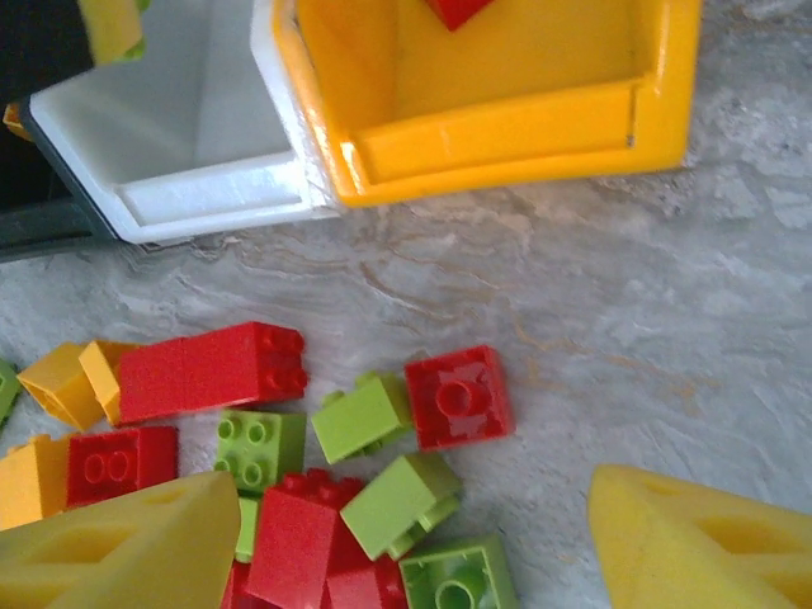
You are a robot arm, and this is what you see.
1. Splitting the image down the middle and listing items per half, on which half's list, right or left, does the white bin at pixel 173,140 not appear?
right
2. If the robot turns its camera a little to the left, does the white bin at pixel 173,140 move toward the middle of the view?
yes
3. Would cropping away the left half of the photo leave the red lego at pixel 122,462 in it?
no
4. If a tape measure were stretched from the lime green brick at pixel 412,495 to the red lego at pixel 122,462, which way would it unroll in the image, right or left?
left
